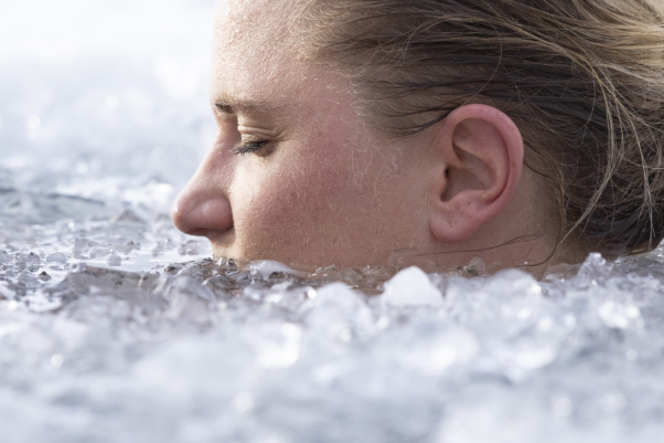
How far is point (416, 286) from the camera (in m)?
1.032
